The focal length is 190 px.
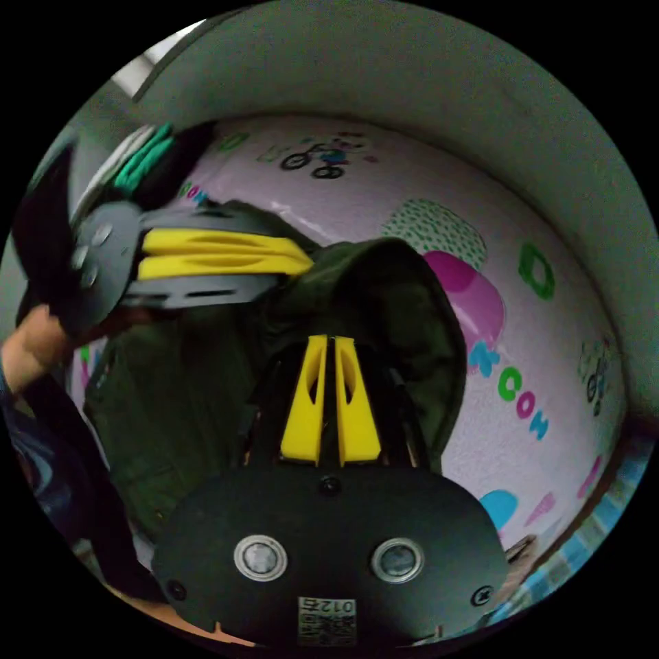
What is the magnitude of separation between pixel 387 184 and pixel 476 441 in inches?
11.41

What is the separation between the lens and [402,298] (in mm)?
128

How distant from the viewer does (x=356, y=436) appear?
6.2cm

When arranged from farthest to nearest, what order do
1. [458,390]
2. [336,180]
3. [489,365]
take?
[336,180] > [489,365] > [458,390]

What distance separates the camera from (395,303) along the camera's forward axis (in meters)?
0.131

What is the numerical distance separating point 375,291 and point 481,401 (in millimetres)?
142

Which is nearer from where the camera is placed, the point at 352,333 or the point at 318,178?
the point at 352,333

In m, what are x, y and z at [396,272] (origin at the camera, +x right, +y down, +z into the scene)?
(0.046, -0.043, 0.125)

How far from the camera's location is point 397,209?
0.173 m

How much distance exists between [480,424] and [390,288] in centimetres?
15.3

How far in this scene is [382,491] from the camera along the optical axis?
0.136 ft

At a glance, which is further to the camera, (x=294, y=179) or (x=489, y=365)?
(x=294, y=179)

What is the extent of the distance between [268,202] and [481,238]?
25.2 centimetres

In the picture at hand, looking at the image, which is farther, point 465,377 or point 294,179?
point 294,179

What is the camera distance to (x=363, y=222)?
17.5 centimetres

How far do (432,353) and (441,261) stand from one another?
0.101m

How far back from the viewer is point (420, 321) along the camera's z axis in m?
0.123

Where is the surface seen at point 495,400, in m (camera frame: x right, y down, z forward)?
(0.158, 0.063, 0.136)

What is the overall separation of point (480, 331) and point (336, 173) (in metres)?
0.242

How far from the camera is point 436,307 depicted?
0.116 m

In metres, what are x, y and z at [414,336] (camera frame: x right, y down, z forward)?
(0.058, 0.001, 0.126)

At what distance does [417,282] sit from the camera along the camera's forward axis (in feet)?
0.398

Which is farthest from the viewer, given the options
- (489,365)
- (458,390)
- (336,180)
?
(336,180)
